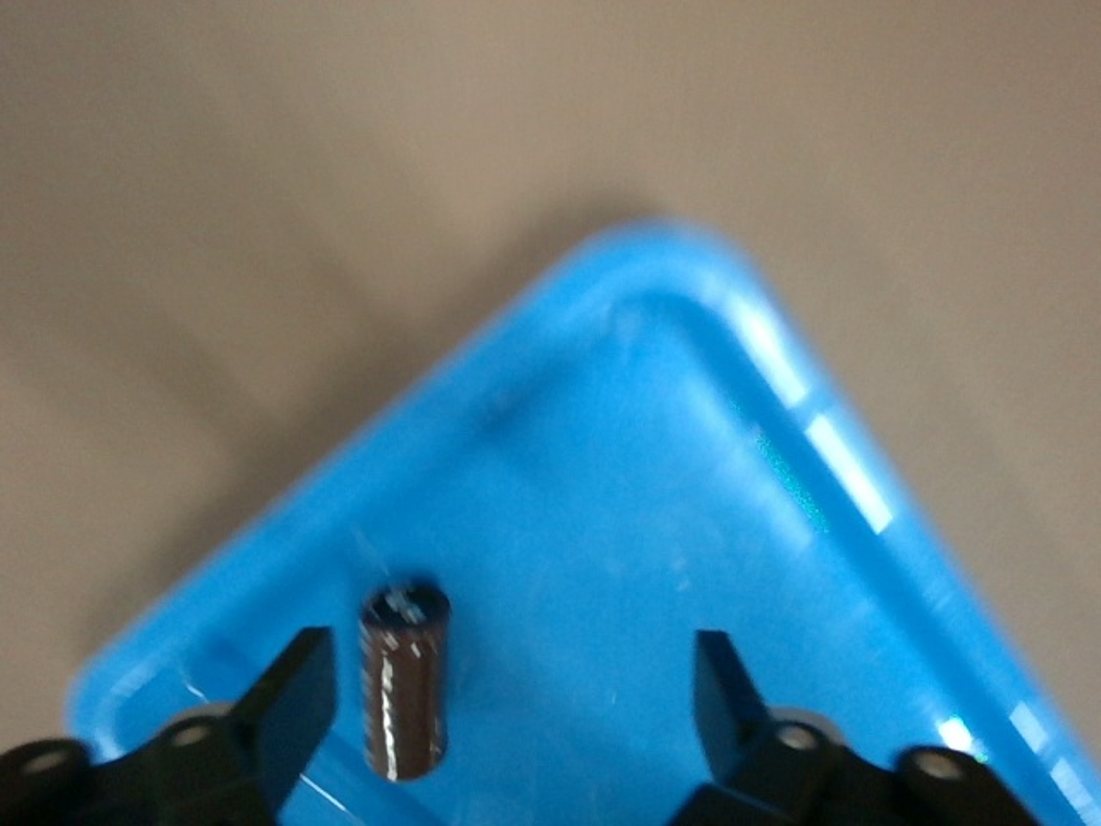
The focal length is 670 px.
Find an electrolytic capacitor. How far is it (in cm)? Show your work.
Location: (403, 620)
Opposite edges: (405, 585), (405, 778)
Apparent size = 778 - 585 = 193 px
Actual size ~ 6.4 cm
Depth = focal length * actual size / apparent size = 670 * 6.4 / 193 = 22.2 cm
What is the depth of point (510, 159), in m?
0.193
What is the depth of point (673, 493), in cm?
21.8
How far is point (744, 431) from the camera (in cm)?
21.1
